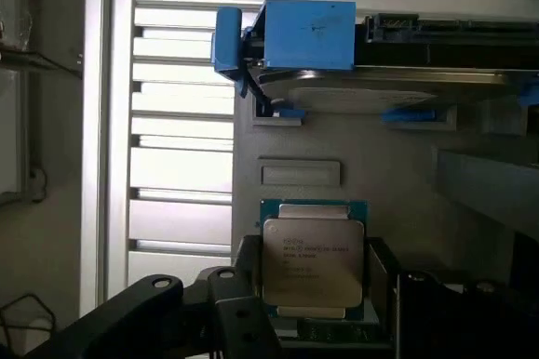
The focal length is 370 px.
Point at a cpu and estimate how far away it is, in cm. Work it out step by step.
Pixel: (312, 256)
Opposite edges: (311, 316), (313, 201)
Size in pixels = √((313 − 311)² + (316 − 201)²) = 115 px
Physical size ≈ 4.5 cm
Depth = focal length × physical size / size in pixels = 370 × 4.5 / 115 = 14.5 cm
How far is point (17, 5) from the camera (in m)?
0.970
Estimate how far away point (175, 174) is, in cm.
27.1
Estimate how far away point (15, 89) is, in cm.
100.3
